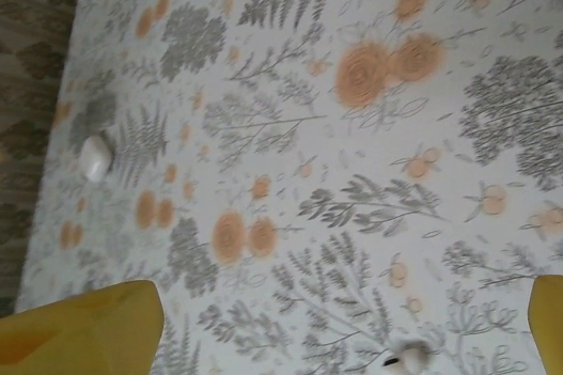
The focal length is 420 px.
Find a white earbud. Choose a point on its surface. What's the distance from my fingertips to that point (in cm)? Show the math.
Where the fingertips would meet: pixel (345, 297), depth ≈ 9.3 cm
White earbud: pixel (403, 368), depth ≈ 21.7 cm
Ahead = object depth - fingertip depth = 21.7 - 9.3 = 12.4 cm
Right of the fingertips ≈ 3.2 cm
Down from the fingertips ≈ 8.4 cm
Straight-line distance = sqrt(ahead^2 + right^2 + down^2) = sqrt(12.4^2 + 3.2^2 + 8.4^2) = 15.3 cm
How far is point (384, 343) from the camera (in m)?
0.24
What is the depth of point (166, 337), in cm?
37.2
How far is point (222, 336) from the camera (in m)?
0.32
